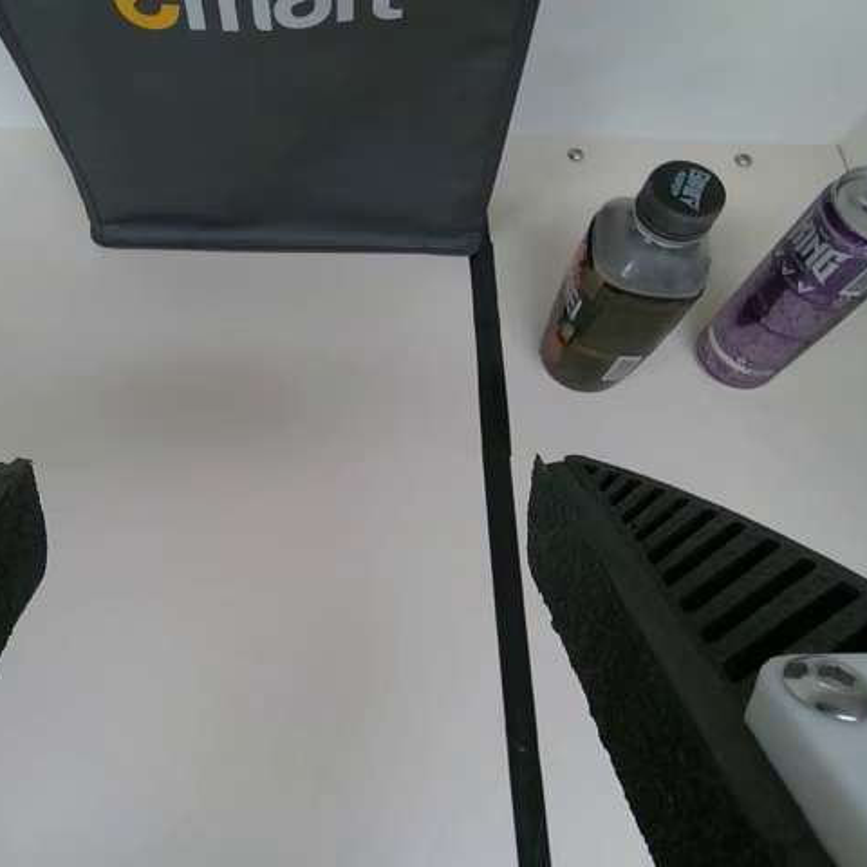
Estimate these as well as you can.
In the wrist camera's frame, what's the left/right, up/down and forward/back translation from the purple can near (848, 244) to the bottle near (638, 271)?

left by 4.1 inches, down by 0.4 inches and forward by 0.6 inches

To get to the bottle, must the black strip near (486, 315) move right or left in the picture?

right

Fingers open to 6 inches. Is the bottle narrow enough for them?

yes

